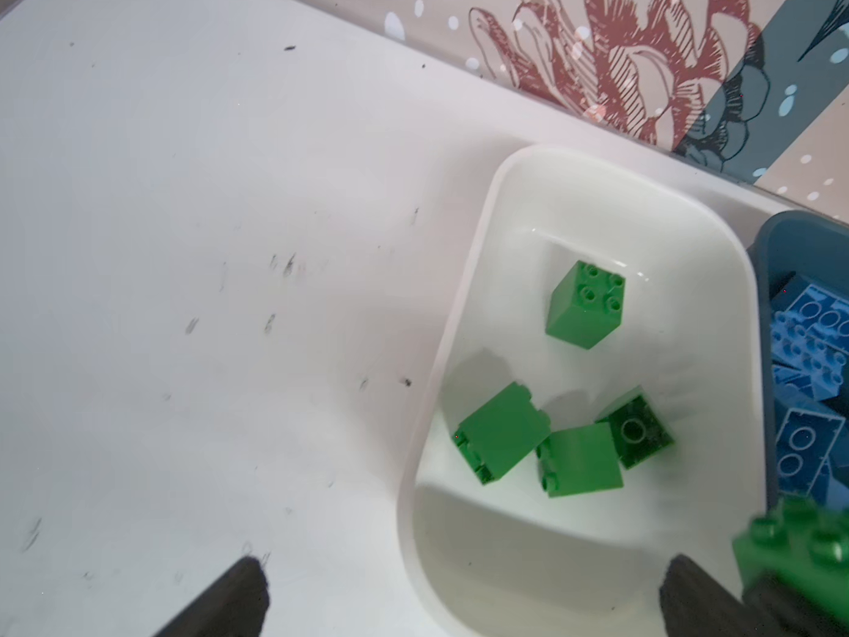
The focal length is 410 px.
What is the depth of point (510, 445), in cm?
20.6
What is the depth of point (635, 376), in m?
0.272
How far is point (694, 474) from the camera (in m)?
0.224
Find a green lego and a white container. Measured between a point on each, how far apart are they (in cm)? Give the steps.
Green lego: at (587, 293), depth ≈ 23.9 cm
White container: at (534, 568), depth ≈ 21.9 cm
Difference across the image ≈ 14.3 cm
Depth difference = 23.9 − 21.9 = 2.0 cm
Straight-line distance = √(difference across the image² + depth difference²) = √(14.3² + 2.0²) = 14.4 cm
